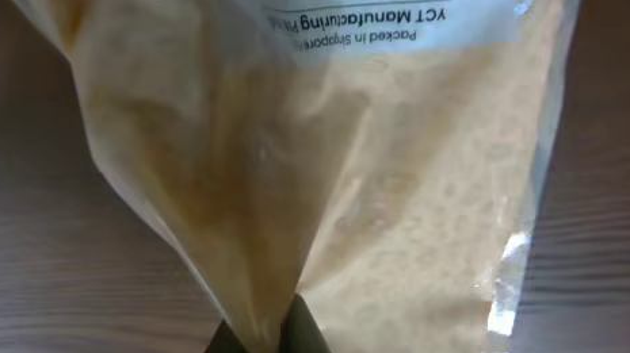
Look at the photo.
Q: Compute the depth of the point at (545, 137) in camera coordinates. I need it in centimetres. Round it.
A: 16 cm
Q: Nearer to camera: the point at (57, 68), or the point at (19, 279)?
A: the point at (57, 68)
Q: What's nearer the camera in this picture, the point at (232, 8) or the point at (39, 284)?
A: the point at (232, 8)
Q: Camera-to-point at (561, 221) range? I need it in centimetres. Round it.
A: 18 cm
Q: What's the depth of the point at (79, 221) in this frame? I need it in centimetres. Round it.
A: 16 cm
